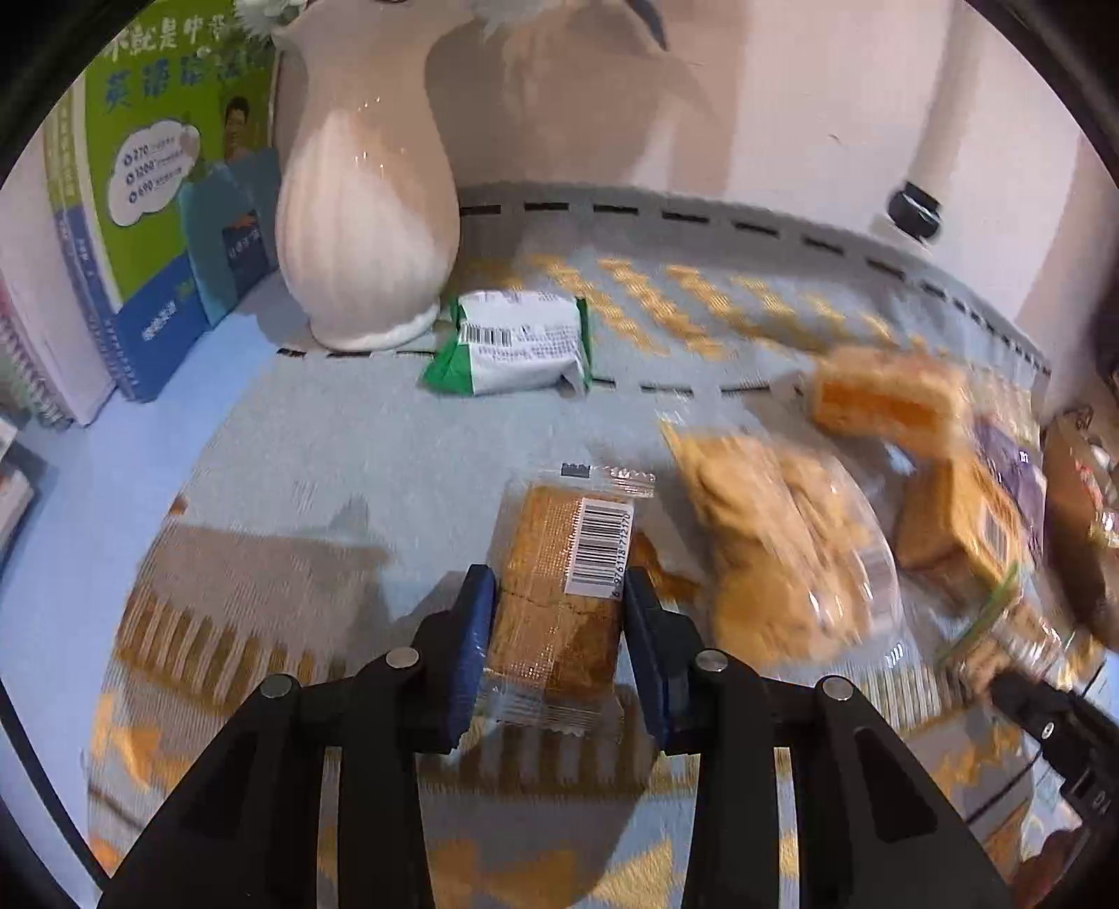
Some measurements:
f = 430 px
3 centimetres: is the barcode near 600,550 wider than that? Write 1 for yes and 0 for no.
0
